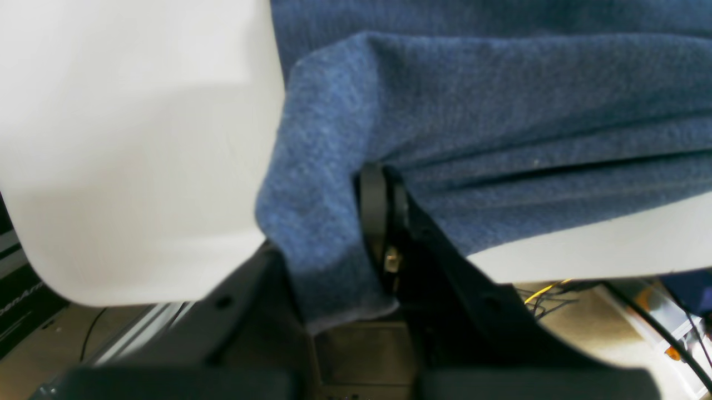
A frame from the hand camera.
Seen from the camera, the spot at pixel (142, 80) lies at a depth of 17.4 cm.
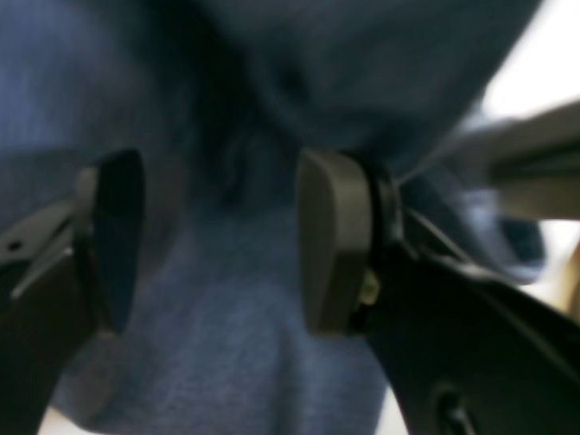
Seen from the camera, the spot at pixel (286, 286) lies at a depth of 15.7 cm.
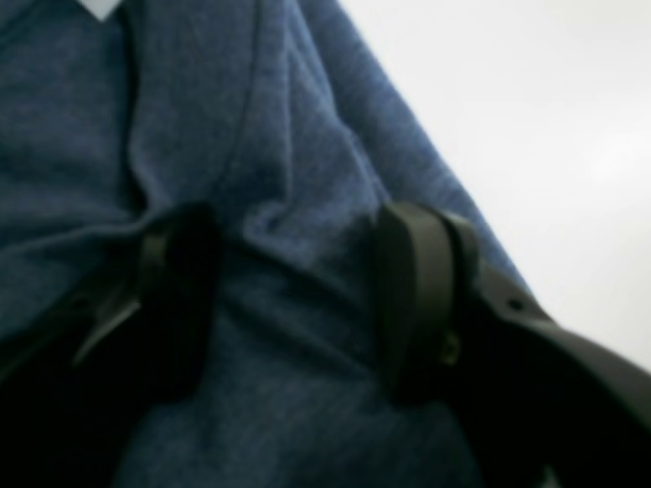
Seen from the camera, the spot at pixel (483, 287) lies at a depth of 8.7 cm.
